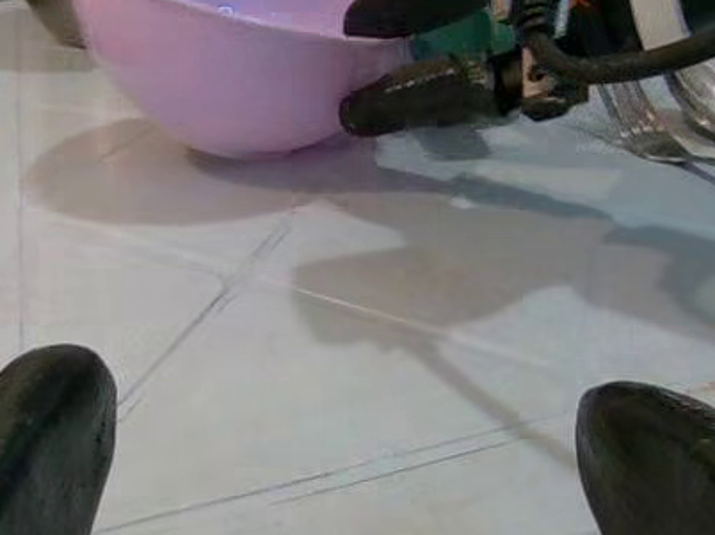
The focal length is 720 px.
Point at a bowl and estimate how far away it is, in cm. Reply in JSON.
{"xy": [217, 32], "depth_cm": 23.6}
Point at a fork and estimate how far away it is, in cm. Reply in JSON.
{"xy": [644, 132], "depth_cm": 31.0}
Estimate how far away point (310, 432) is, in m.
0.172
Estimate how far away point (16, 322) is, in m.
0.217
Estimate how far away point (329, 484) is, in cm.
15.8
